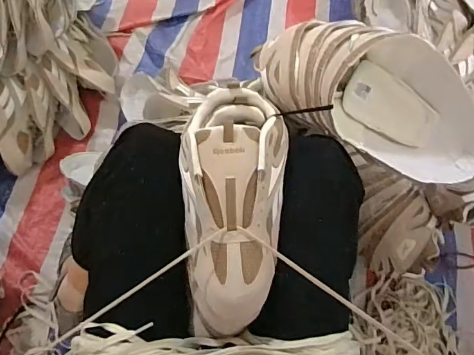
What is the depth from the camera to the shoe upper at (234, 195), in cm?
47.3
